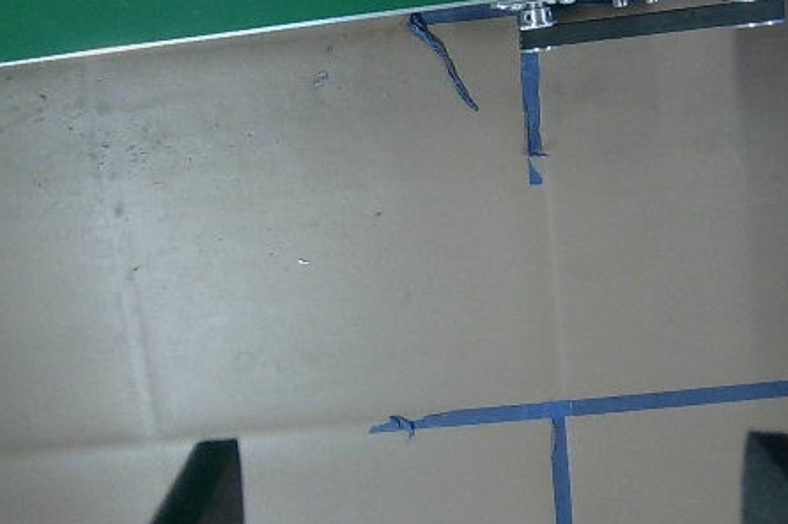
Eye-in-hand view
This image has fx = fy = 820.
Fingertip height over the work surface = 0.317 metres
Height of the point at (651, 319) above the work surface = 0.000 metres
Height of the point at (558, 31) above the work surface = 0.051 metres
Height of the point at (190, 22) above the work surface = 0.073 metres
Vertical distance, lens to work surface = 0.466 metres
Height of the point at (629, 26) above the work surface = 0.060 metres
